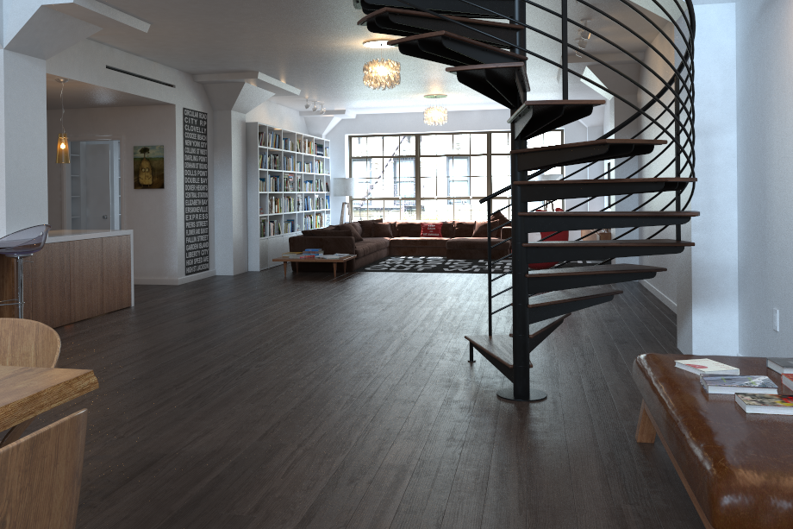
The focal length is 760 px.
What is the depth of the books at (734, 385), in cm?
300.3
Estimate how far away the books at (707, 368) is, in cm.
332.6
